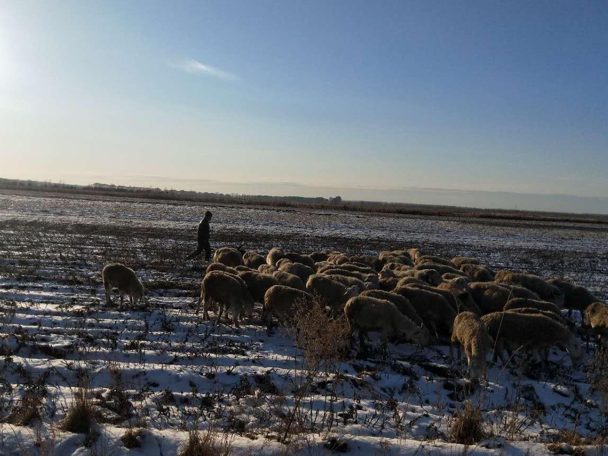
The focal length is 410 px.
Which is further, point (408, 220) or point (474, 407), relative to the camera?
point (408, 220)

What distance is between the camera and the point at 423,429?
4799 millimetres

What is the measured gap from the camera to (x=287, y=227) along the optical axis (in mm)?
34028

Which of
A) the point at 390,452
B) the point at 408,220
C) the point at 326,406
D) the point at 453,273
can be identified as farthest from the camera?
the point at 408,220

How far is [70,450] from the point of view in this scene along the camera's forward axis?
3.80m

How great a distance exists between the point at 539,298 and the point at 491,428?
730 cm

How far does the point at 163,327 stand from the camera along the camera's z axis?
8.34 meters

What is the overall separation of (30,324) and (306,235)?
22.3 meters

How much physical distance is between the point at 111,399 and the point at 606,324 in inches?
361

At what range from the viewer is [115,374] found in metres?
5.47

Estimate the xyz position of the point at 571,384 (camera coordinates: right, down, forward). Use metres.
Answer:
(4.40, 2.56, 6.78)

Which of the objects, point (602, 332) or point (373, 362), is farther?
point (602, 332)

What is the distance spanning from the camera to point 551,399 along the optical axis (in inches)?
244

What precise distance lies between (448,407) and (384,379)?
1.03m

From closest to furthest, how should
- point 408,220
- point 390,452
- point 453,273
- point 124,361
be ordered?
point 390,452 → point 124,361 → point 453,273 → point 408,220

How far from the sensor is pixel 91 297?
34.0 feet

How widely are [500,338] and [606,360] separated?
1.70m

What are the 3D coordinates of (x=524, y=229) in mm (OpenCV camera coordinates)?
(23840, 139, 44258)

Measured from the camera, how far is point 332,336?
4.91m

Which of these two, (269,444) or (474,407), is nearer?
(269,444)

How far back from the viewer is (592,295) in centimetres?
1147

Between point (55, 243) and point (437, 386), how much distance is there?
1826 centimetres

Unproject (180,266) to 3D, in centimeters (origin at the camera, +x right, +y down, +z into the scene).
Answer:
(-449, 141, 1526)
